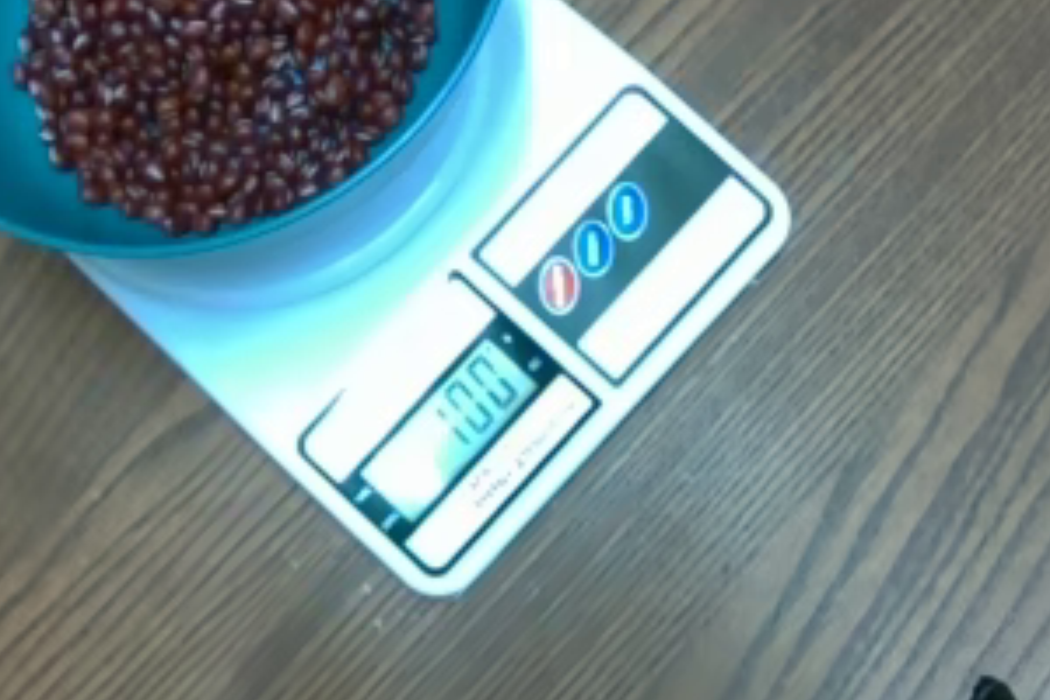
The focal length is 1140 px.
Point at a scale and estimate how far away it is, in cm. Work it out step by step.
Position in the image: (432, 334)
Edge pixels: (256, 436), (626, 54)
Size in the image = sqrt((626 - 256)^2 + (436 - 54)^2) = 532 px
Real size: about 15.2 cm
Distance from the camera = focal length * real size / size in the image = 1140 * 15.2 / 532 = 32.6 cm
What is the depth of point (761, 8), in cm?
34.4
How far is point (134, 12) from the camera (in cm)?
31.4
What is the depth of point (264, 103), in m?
0.31
